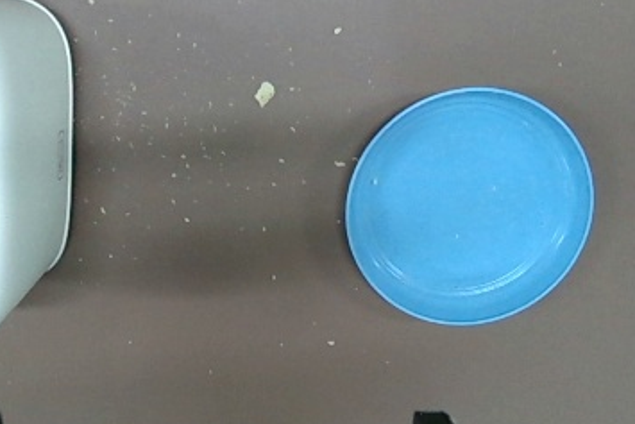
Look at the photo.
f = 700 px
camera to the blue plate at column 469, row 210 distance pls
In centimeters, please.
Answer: 57.0 cm
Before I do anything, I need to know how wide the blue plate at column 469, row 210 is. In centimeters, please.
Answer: 19.9 cm
